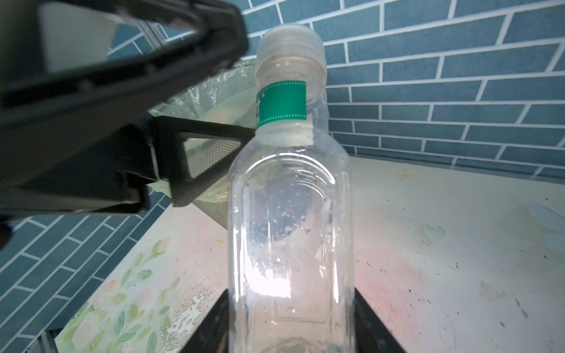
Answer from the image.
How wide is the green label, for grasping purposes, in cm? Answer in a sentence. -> The true width of the green label is 2.4 centimeters.
